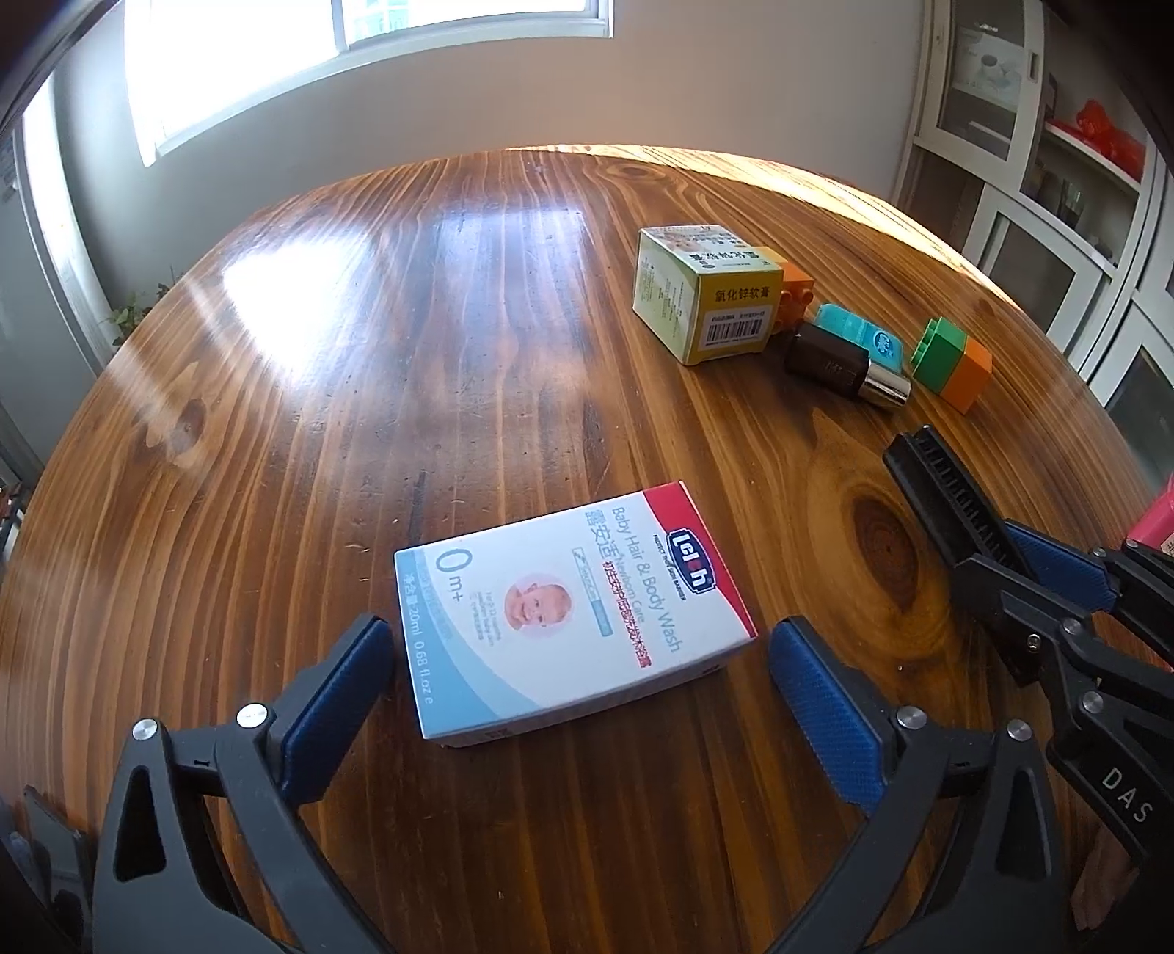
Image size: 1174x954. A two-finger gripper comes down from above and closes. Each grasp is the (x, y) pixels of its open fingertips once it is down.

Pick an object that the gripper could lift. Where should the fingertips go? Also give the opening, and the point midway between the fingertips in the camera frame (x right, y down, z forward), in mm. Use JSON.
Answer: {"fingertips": [[814, 313], [922, 423]], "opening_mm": 87, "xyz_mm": [141, -64, 185]}

